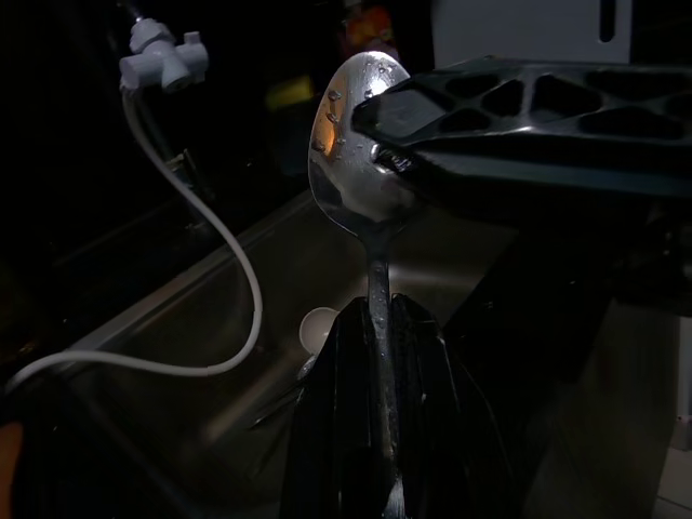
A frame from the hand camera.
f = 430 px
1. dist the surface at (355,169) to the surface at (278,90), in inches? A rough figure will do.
26 inches
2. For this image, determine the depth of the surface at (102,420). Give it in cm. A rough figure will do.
37 centimeters
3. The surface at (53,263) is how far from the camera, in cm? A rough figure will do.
54 centimeters
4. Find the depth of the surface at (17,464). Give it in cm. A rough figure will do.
30 centimeters
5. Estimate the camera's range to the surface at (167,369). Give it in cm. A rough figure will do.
50 centimeters
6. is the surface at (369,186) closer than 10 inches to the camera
Yes
